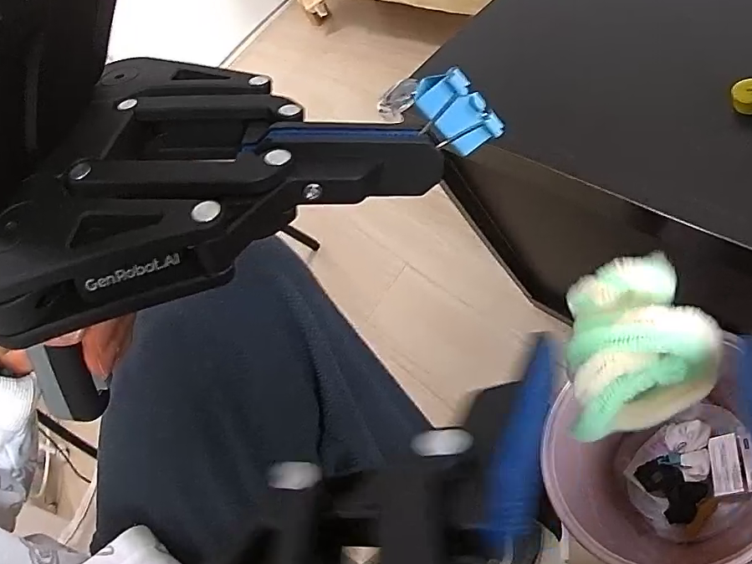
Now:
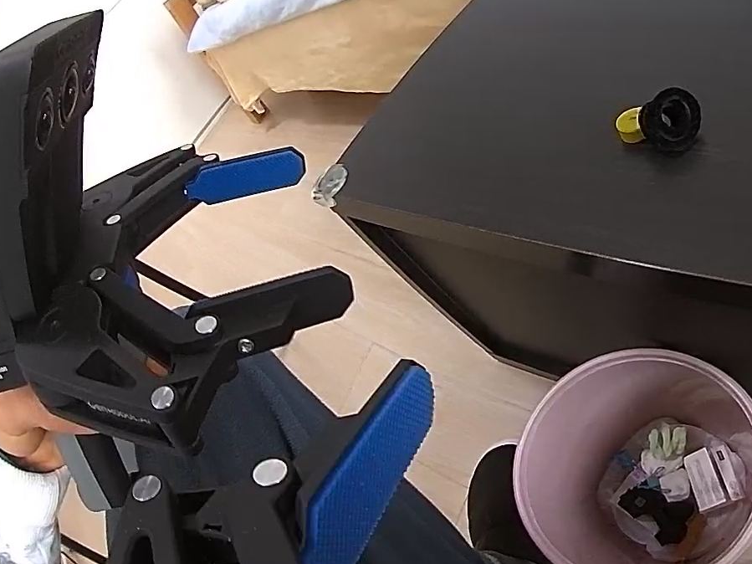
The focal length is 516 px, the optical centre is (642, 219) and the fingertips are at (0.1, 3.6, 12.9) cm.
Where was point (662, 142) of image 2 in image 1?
out of view
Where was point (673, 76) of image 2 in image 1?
out of view
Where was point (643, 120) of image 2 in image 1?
out of view
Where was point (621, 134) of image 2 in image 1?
[736, 103]
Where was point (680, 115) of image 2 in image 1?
out of view
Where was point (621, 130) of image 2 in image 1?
[736, 99]
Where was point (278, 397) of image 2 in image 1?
[298, 301]
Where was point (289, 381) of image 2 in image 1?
[311, 286]
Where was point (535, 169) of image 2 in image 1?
[636, 121]
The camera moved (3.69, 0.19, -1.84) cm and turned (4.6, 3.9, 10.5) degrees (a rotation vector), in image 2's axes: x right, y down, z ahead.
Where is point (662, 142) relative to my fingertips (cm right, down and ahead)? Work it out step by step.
Match in image 1: out of view, so can't triangulate
Estimated depth ≈ 30.7 cm
Right of the camera = (x − centre x) × depth ÷ focal length = (662 − 642) × 30.7 ÷ 516 = 1.2 cm
Down from the camera = (y − centre y) × depth ÷ focal length = (142 − 219) × 30.7 ÷ 516 = -4.6 cm
From the fingertips = (right, down, depth) − fingertips = (1.2, -4.6, 30.7) − (0.1, 3.6, 12.9) = (1.1, -8.2, 17.8) cm
Would closing now pinch that exact spot? no
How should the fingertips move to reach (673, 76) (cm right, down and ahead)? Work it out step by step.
Match in image 1: out of view, so can't triangulate
Estimated depth ≈ 35.9 cm
Right of the camera ≈ 2.2 cm
Down from the camera ≈ -10.2 cm
From the fingertips = (right, down, depth) − fingertips = (2.2, -10.2, 35.9) − (0.1, 3.6, 12.9) = (2.1, -13.8, 23.0) cm
Would closing now pinch that exact spot? no
